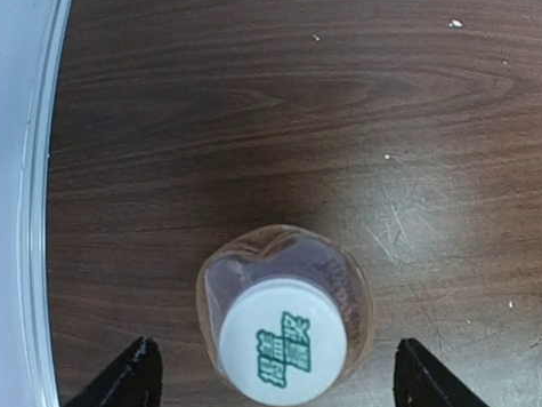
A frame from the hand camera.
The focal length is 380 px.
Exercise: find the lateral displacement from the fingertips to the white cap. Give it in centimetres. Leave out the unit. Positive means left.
-0.1

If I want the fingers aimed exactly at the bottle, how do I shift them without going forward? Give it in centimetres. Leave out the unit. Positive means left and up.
(-0.1, +2.5)

